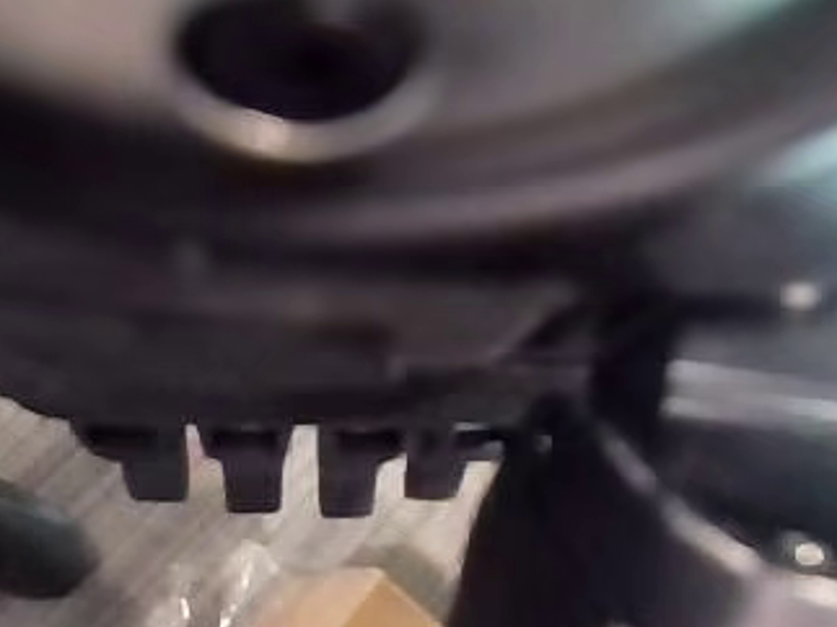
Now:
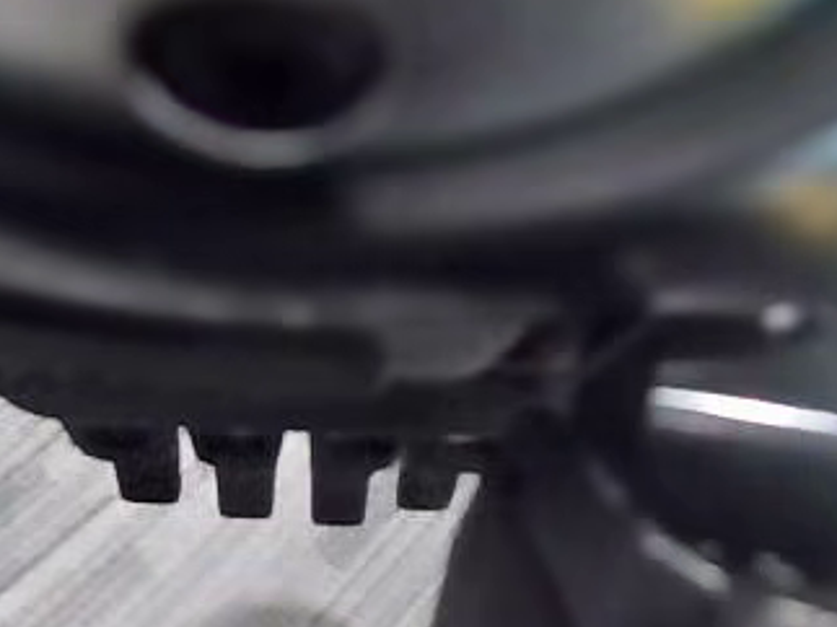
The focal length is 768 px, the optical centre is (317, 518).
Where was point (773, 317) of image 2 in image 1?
moved
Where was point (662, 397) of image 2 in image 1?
moved
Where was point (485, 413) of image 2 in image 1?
on the gripper
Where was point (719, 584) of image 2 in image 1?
moved
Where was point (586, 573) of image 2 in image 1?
on the gripper
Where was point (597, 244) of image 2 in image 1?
on the gripper
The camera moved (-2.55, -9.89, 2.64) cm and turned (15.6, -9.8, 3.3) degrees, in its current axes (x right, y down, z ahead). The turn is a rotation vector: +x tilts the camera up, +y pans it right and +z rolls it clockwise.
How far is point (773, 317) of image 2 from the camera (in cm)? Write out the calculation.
Same point in image 1: it moved, so can't triangulate
Estimated depth ≈ 5.1 cm
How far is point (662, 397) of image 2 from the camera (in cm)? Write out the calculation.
Same point in image 1: it moved, so can't triangulate
Estimated depth ≈ 5.2 cm
